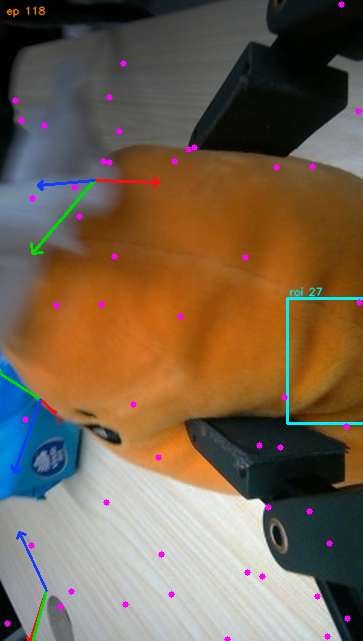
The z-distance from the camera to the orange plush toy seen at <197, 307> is 6 cm.
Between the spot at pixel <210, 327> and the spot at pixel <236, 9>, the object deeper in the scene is the spot at pixel <236, 9>.
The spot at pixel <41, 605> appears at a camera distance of 34 cm.
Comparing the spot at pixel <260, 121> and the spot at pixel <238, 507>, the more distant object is the spot at pixel <238, 507>.
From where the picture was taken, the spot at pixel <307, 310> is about 7 cm away.
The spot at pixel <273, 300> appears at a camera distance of 7 cm.
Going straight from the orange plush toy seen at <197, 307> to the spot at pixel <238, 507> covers 16 cm.
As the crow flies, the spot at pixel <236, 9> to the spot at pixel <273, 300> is 19 cm.
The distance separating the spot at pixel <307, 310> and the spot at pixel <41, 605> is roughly 45 cm.
